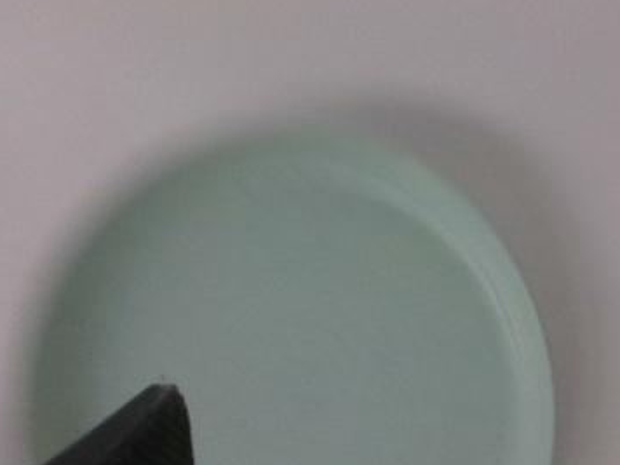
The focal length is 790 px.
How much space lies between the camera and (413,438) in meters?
0.257

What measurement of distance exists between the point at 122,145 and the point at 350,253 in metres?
0.105

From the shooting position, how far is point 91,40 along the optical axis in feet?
1.080

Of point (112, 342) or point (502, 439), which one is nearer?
point (502, 439)

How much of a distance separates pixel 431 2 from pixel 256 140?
0.082m

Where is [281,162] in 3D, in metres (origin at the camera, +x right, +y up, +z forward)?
(-0.010, 0.025, 0.289)

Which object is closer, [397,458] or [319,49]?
[397,458]

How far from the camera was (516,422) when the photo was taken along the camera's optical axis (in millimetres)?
251

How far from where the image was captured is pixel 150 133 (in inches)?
12.30

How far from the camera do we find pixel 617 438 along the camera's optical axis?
241 mm

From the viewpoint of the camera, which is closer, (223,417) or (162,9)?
(223,417)

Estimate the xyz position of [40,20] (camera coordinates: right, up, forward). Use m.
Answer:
(-0.110, 0.088, 0.338)

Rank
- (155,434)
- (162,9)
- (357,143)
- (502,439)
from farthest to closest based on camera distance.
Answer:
(162,9), (357,143), (502,439), (155,434)

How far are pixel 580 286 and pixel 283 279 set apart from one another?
0.333 ft

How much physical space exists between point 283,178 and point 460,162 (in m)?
0.064

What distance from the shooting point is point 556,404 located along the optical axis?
0.815 ft

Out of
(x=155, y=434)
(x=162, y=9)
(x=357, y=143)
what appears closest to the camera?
(x=155, y=434)

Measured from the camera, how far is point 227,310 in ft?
0.920

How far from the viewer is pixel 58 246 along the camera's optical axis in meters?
0.310

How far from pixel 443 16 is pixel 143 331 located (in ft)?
0.518

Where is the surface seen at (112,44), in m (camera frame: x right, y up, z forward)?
(-0.079, 0.076, 0.326)

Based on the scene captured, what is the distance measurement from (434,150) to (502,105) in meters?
0.029

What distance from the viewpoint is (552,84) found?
271 millimetres
